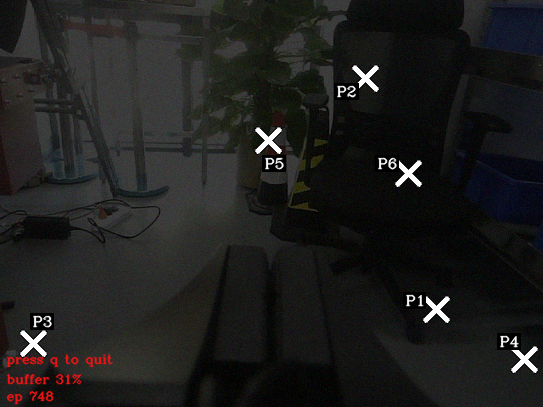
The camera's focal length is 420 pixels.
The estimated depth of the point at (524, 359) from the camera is 1.28 m.
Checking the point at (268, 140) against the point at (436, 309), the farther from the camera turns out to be the point at (268, 140).
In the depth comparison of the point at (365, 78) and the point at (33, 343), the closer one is the point at (33, 343).
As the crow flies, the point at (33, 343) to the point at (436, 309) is 1.30 m.
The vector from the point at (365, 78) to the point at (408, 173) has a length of 0.39 m.
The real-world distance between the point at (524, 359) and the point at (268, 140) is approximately 1.37 m.
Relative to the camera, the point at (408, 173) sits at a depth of 1.50 m.
